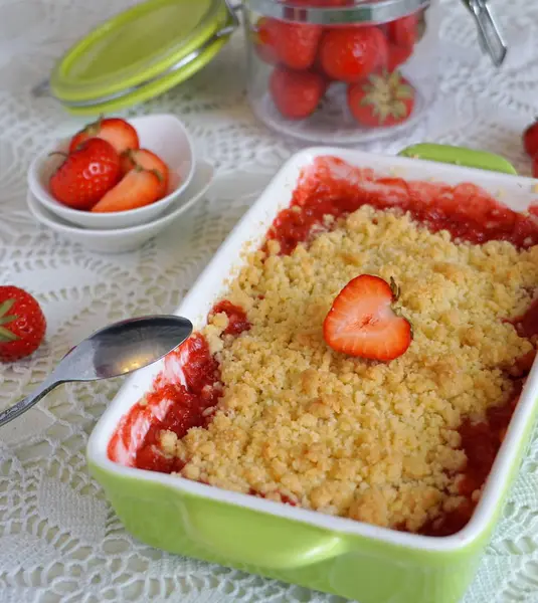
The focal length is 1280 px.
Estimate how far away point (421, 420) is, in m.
0.553
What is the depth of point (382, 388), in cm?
56.7
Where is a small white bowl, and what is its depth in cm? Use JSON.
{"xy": [125, 234], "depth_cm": 69.6}
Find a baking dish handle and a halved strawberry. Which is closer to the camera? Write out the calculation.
Baking dish handle: pixel (256, 536), depth ≈ 48.7 cm
Halved strawberry: pixel (367, 321), depth ≈ 57.9 cm
Comparison: 48.7 < 57.9
Closer to the camera: baking dish handle
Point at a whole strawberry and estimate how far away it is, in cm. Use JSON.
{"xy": [85, 174], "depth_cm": 70.3}
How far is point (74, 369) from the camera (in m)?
0.585
